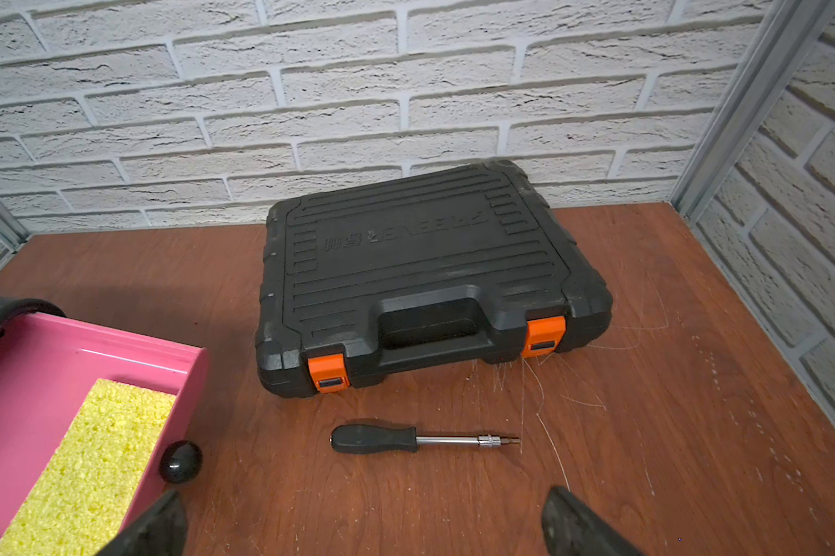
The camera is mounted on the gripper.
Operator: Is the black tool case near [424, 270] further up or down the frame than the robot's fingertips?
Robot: up
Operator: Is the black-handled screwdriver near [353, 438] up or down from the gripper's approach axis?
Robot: down
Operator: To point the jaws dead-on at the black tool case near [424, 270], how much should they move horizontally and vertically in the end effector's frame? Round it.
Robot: right by 6 centimeters, down by 6 centimeters
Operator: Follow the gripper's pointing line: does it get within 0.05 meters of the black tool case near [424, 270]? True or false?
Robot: false
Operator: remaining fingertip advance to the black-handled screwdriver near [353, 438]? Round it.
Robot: roughly 20 centimeters
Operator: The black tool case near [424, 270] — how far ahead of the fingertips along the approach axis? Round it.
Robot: roughly 31 centimeters
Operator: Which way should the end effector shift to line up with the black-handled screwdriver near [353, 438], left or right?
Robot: left
